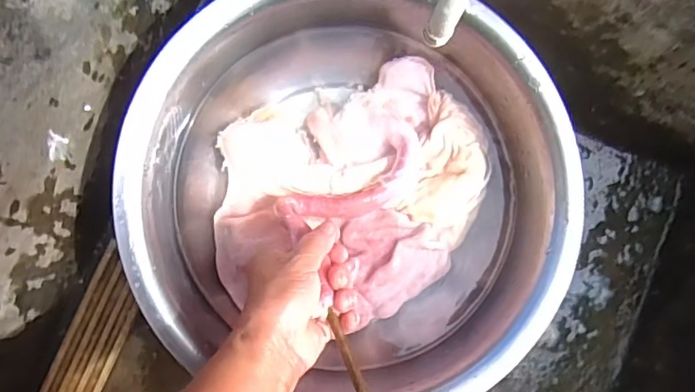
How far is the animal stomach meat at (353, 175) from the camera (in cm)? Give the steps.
Edge pixels: (222, 166), (489, 166)
Actual size ≈ 22.3 cm
Size in pixels = 489 − 222 = 267 px
Focal length ≈ 550 px
Depth = focal length × actual size ÷ size in pixels = 550 × 22.3 ÷ 267 = 45.9 cm
